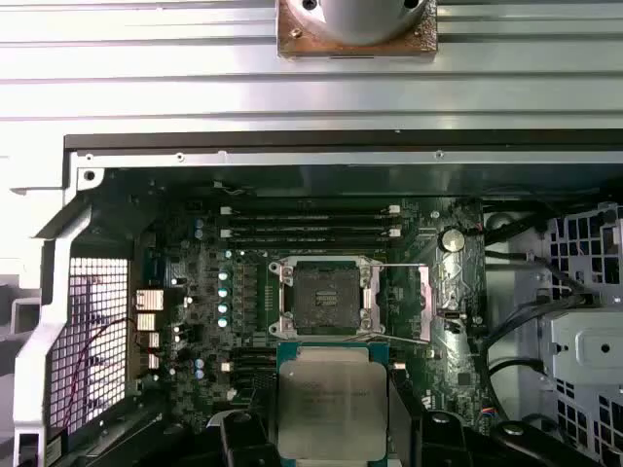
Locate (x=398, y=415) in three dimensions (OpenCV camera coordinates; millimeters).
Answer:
(31, 61, 132)

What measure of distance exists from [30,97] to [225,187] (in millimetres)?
238

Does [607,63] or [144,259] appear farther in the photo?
[607,63]

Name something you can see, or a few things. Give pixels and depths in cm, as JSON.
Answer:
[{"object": "cpu cover", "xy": [425, 305], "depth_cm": 34.4}]

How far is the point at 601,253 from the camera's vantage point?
28.8 cm

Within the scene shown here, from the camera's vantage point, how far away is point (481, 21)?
382mm

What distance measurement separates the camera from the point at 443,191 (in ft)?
1.09

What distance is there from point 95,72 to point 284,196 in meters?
0.23

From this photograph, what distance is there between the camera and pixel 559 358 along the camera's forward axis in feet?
0.85

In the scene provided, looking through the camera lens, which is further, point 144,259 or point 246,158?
point 144,259

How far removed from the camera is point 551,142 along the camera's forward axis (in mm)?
201

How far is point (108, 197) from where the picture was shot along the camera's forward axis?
0.24m

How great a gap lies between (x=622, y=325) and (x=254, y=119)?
341mm

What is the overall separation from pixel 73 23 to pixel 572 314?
0.52 meters

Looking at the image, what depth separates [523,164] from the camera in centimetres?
20.5

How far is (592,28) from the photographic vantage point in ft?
1.22

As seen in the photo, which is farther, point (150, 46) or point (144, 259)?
point (150, 46)

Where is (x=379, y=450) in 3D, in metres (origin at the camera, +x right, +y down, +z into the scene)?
(0.028, 0.084, 0.151)
